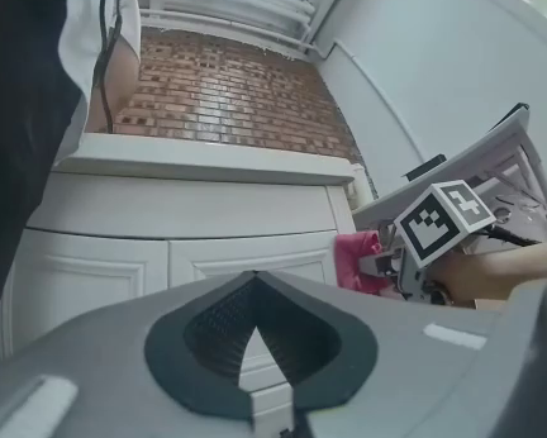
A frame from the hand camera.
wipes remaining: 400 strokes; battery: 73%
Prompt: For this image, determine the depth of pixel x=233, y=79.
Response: approximately 41.0 inches

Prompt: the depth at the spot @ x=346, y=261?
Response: approximately 12.8 inches

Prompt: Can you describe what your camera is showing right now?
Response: I see white cabinet panels below a brick wall, with part of a person at the left, an arm near a cube with marker patterns at the right, and a dark gripper part in the foreground.

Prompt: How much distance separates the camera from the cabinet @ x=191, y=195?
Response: approximately 10.7 inches

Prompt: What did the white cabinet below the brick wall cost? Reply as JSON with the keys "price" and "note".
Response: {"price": null, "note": "I can't tell the price from the photo."}

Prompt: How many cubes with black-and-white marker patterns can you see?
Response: I can see one cube with marker patterns on it.

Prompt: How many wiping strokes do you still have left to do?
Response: 400 strokes.

